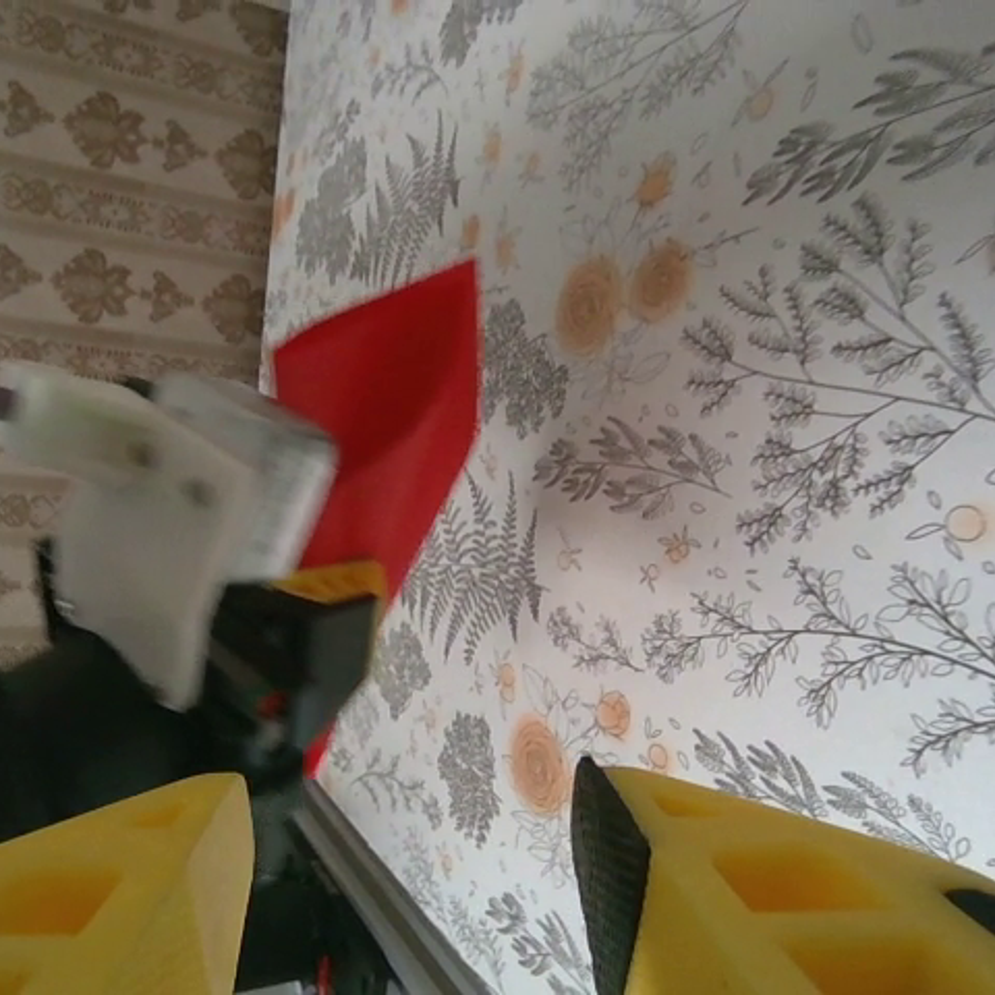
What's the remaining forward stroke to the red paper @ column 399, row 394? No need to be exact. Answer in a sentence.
Measured along the approach axis, the fingertips are short of the red paper @ column 399, row 394 by 169 mm.
